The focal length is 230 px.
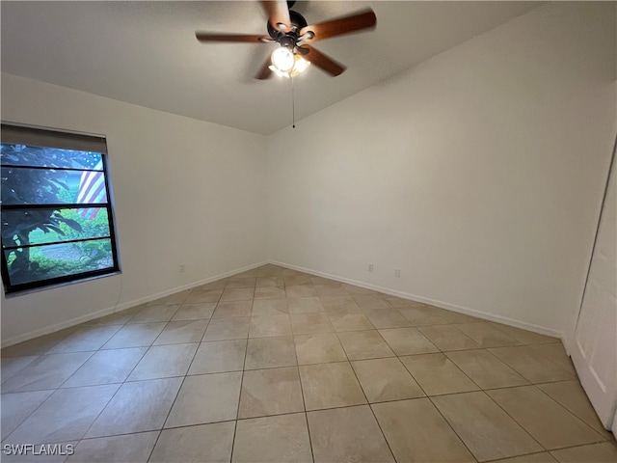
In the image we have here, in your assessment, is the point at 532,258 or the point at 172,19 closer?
the point at 172,19

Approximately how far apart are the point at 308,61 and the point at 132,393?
286 cm

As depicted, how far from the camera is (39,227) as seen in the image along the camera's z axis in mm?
2307

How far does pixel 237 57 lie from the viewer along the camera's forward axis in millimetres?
2207

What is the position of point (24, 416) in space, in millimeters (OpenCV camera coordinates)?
(-1770, 1151, 1439)

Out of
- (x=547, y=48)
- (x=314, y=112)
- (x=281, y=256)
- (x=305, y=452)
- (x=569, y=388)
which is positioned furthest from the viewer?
(x=281, y=256)

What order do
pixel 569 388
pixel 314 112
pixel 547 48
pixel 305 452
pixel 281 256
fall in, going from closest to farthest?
pixel 305 452 < pixel 569 388 < pixel 547 48 < pixel 314 112 < pixel 281 256

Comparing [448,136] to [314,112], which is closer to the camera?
[448,136]

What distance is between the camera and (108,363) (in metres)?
1.91

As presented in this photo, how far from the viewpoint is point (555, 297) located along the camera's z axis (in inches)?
86.0

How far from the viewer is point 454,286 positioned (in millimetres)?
2709

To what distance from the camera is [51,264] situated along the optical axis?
2.42 meters

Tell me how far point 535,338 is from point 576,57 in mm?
2496

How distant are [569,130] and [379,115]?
5.94 feet

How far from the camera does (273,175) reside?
4340 millimetres

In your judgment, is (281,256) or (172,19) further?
(281,256)

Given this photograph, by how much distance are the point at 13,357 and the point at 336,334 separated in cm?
280

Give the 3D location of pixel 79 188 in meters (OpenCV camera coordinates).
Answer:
(-2.49, -0.47, 2.51)

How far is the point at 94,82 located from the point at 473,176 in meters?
3.94

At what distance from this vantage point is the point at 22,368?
1.83 m

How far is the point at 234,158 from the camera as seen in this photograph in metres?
3.88

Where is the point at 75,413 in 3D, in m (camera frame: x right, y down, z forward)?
(-1.48, 1.16, 1.47)

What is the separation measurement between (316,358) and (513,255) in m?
2.21
